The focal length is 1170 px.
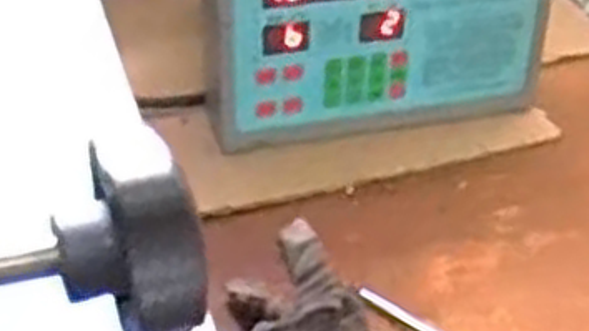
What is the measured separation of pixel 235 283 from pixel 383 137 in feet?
0.612

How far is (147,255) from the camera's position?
12.52 inches

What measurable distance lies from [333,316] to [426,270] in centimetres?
11.4

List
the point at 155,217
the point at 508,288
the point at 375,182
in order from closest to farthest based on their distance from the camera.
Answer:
the point at 155,217, the point at 508,288, the point at 375,182

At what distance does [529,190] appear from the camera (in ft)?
2.511

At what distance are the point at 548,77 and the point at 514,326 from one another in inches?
10.08

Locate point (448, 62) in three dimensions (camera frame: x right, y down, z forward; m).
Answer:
(0.103, -0.069, 0.787)

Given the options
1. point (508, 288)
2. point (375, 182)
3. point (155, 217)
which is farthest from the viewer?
point (375, 182)

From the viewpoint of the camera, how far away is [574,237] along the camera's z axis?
729 millimetres

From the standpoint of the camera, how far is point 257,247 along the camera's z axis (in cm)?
70.4

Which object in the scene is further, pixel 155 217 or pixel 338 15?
pixel 338 15

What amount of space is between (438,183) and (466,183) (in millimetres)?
19

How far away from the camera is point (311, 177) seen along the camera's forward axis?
2.505ft

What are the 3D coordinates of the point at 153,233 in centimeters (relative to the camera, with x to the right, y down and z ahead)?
(-3.8, 1.9, 31.9)

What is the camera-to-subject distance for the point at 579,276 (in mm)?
702

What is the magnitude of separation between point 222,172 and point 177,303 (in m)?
0.432

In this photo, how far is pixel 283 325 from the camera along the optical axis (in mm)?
601

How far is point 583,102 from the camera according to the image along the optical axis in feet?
2.755

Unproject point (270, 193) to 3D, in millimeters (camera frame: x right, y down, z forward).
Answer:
(-15, 18, 745)

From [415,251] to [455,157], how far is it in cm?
9.9

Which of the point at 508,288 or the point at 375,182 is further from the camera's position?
the point at 375,182

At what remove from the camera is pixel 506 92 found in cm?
80.9

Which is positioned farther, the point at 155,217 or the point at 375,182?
the point at 375,182
